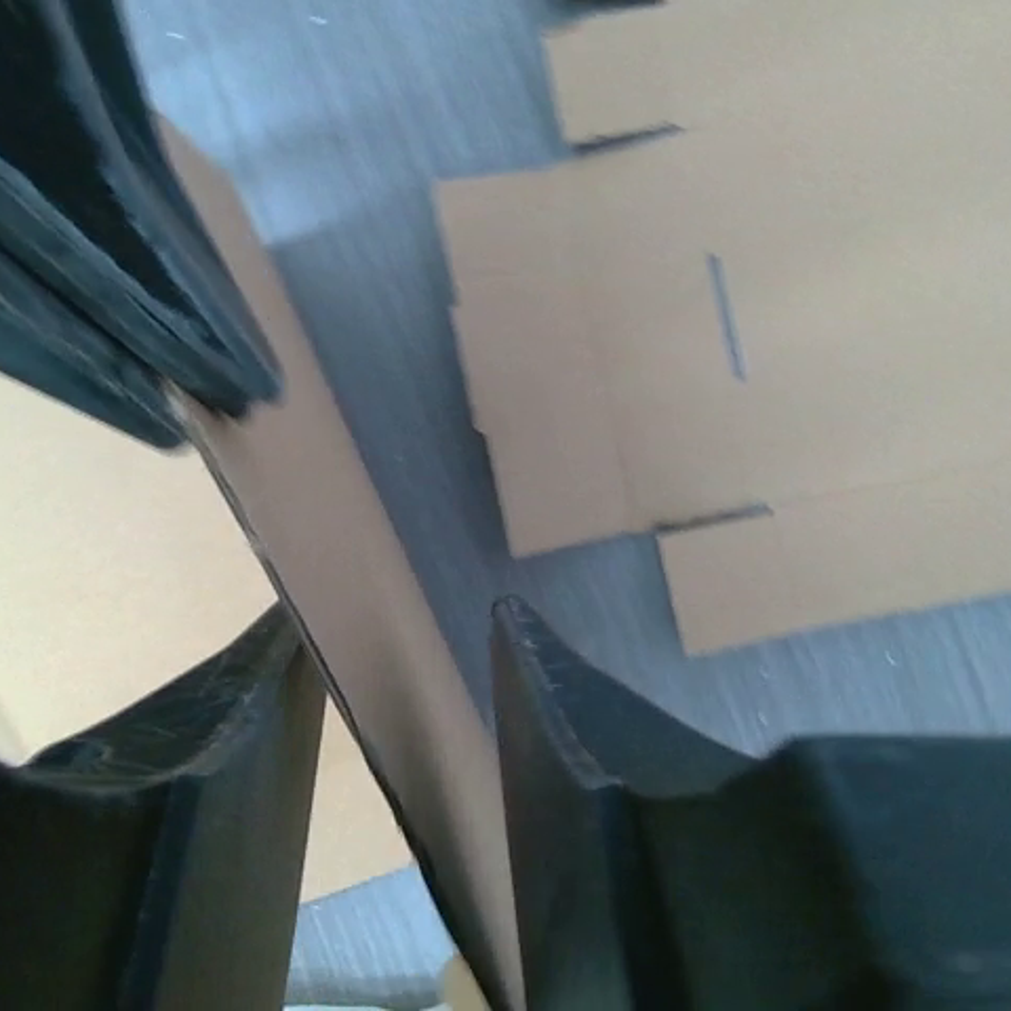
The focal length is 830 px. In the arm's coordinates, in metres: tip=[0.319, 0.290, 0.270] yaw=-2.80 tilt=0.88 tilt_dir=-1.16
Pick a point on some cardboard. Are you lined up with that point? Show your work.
Cardboard: at (820, 295)
Going straight down, the gripper lands at: (461, 546)
Error right in the image ≈ 0.165 m
Error up in the image ≈ 0.118 m
Image right, in the arm's axes = (cos(yaw), sin(yaw)) = (cos(-2.80), sin(-2.80)) = (-0.942, -0.335)
Image up, in the arm's axes = (-sin(yaw), cos(yaw)) = (0.335, -0.942)
Move = error right × image right + error up × image up = 0.165 × (-0.942, -0.335) + 0.118 × (0.335, -0.942) = (-0.116, -0.166) m
New position = tip + move = (0.319, 0.290) + (-0.116, -0.166) = (0.203, 0.124) m
Length of the move = √((-0.116)² + (-0.166)²) = 0.203 m
Lined up (within 0.02 m)? 0.203 ≥ 0.02, so no
